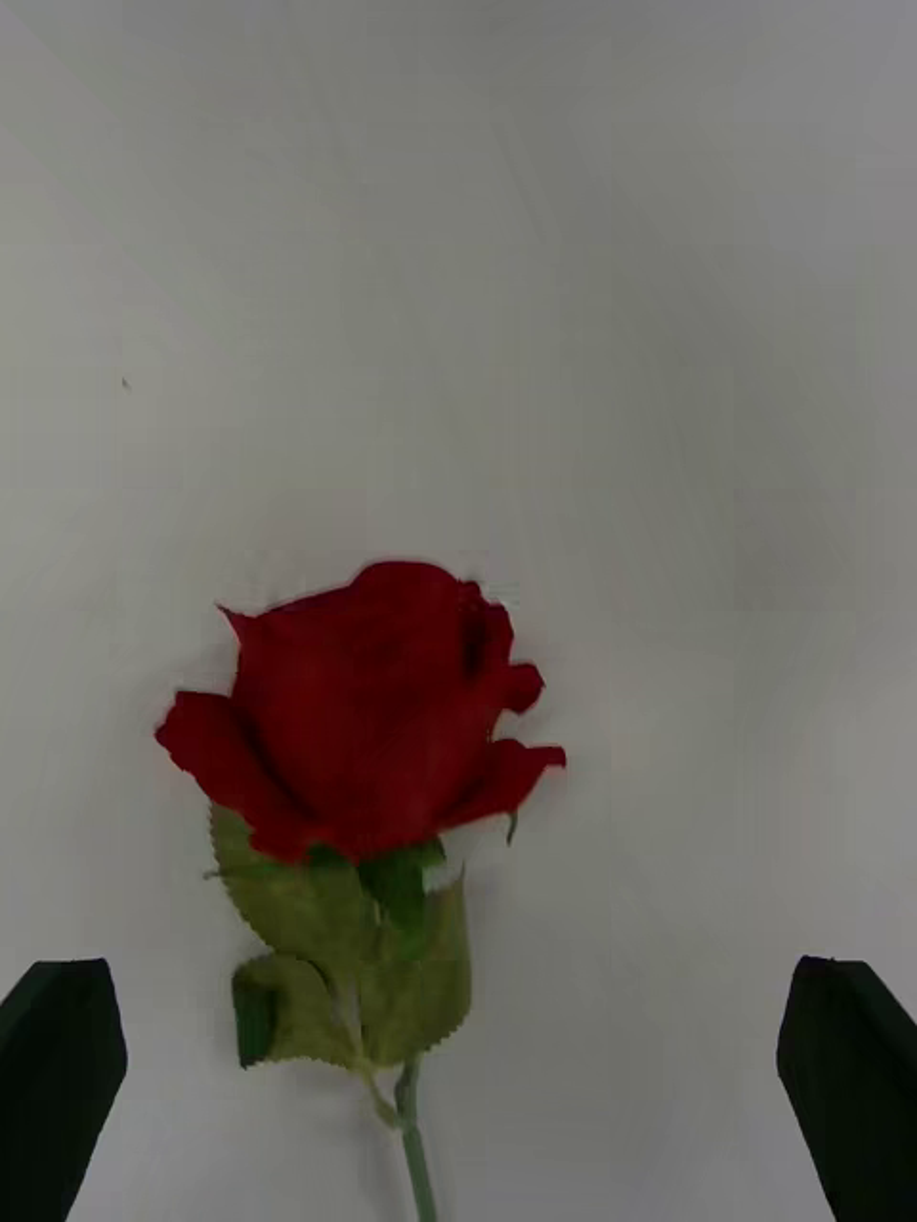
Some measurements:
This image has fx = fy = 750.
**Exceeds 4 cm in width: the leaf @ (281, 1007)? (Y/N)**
N

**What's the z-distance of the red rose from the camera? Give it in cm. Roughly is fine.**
Around 16 cm

